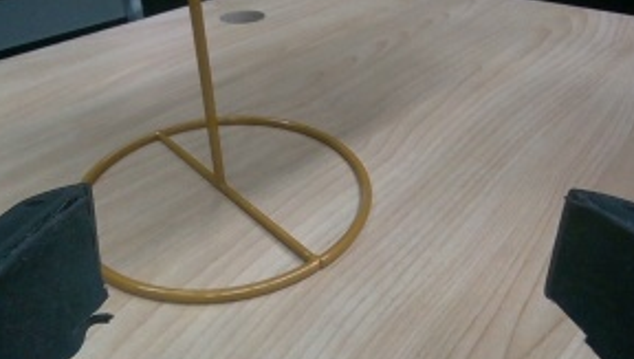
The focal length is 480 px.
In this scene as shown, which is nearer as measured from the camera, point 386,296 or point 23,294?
point 23,294

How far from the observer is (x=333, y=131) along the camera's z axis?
31.6 centimetres

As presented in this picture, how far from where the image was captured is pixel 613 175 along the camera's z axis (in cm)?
27.5

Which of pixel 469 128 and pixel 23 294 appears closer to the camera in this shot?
pixel 23 294

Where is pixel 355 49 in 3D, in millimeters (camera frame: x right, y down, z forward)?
(34, -117, 438)

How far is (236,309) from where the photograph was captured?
0.19 meters

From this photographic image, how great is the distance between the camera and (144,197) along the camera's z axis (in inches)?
9.97

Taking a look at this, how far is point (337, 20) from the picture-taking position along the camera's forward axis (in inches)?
20.12

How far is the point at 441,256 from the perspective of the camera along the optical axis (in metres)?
0.22

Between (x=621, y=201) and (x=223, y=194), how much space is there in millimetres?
199

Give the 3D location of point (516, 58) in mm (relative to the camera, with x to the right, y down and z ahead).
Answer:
(169, -103, 423)

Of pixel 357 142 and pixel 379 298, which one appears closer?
pixel 379 298

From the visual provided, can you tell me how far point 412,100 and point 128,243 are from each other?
223 millimetres

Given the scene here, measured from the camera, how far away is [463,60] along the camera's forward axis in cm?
41.7

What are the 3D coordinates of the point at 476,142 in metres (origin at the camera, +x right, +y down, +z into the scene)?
(0.098, -0.023, 0.304)

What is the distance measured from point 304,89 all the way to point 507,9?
0.30 metres

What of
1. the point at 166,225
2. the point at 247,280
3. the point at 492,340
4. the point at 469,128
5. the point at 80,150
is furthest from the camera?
the point at 469,128

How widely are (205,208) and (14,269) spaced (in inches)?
7.28

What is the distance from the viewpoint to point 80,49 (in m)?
0.45

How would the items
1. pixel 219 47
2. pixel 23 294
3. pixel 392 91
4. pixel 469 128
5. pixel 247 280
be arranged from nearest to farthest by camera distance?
pixel 23 294, pixel 247 280, pixel 469 128, pixel 392 91, pixel 219 47

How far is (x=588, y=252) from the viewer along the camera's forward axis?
0.09m

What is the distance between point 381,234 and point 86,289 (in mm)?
167

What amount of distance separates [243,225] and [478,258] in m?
0.11
